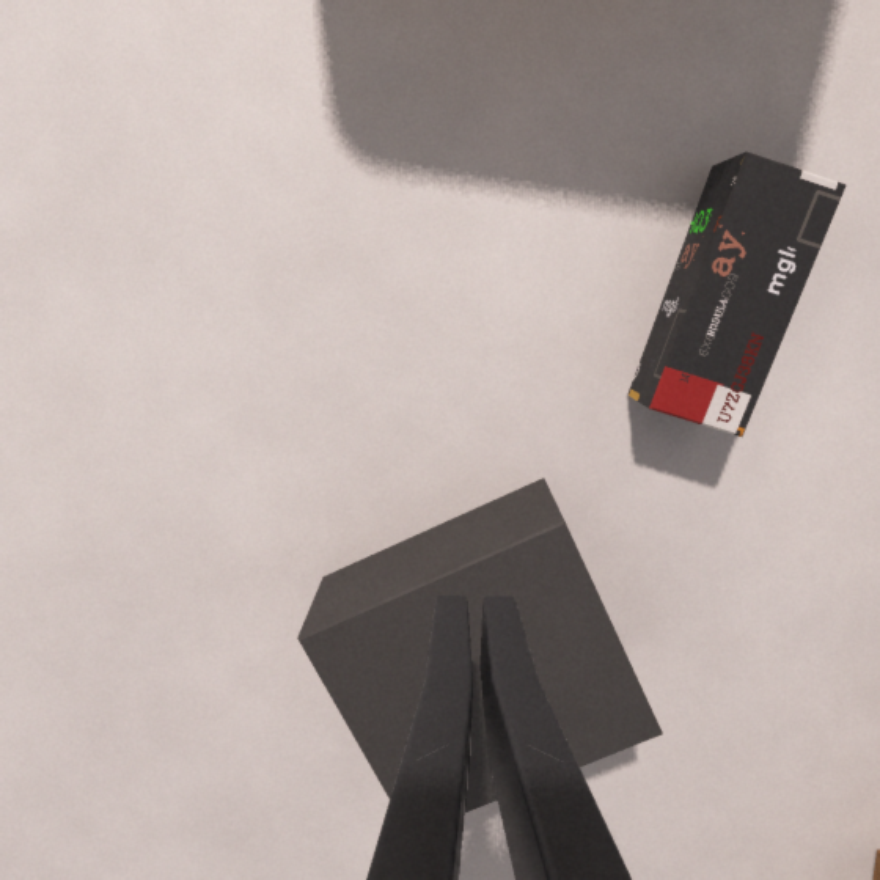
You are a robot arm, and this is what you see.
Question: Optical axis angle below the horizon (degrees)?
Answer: 77

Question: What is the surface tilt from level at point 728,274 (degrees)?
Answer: 0

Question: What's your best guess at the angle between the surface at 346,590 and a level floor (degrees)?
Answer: 90

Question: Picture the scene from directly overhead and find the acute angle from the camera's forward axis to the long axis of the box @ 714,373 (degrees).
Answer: 14

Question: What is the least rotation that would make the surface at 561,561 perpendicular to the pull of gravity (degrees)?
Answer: 0

